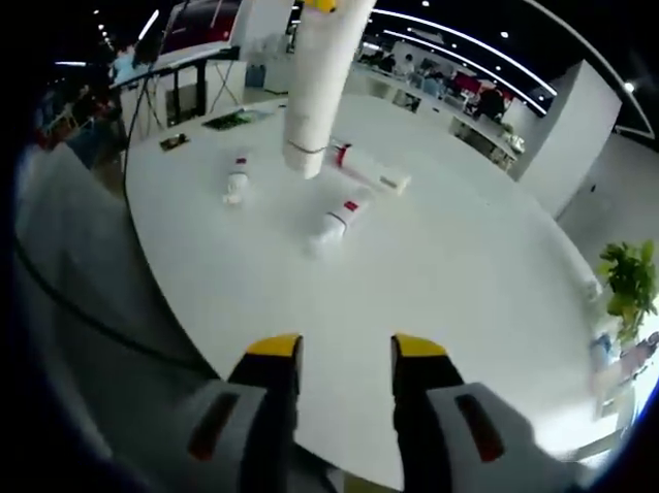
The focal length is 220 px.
**How much further from the lens than pixel (195, 216) is pixel (409, 193)? Tell me briefly.**
by 12.3 cm

**At what distance from the camera does pixel (411, 266) appear? Tell me briefly.**
It's 25.3 cm away.

**What's the length of the vector from pixel (364, 228) to pixel (211, 173)? Tell me briefly.**
I get 24.7 cm.

